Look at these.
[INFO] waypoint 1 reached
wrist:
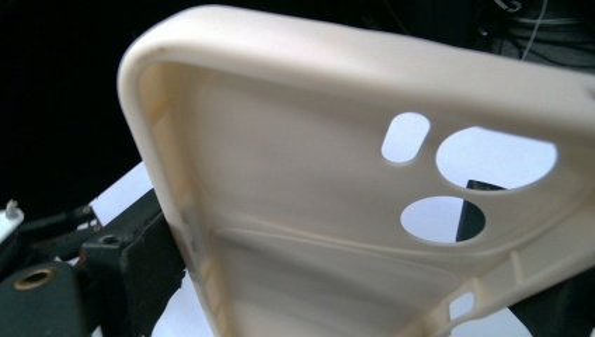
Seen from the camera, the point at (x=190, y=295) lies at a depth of 12.2in.
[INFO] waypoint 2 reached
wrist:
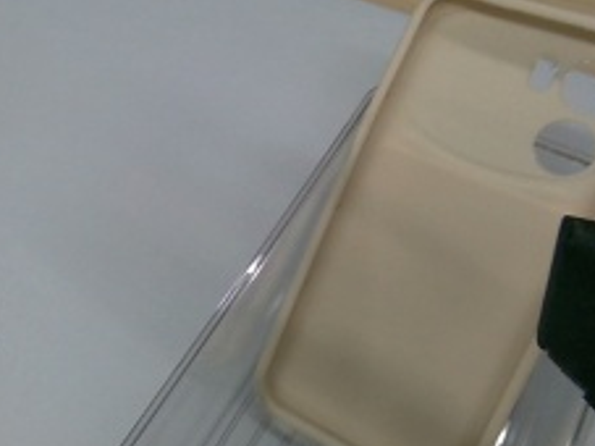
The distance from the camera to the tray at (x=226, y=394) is 9.1in.
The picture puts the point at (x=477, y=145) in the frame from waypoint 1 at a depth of 11.7in.
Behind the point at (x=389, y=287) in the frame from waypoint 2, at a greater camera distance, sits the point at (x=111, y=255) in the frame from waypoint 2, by 1.7in.
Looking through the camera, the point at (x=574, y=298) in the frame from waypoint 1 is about 2.5in away.
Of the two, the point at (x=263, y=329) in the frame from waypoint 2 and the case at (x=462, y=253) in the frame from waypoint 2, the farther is the point at (x=263, y=329) in the frame from waypoint 2.
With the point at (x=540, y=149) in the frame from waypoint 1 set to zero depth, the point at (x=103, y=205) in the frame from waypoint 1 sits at 6.8in.
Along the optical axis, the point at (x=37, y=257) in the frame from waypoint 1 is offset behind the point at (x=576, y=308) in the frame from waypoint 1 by 7.8in.
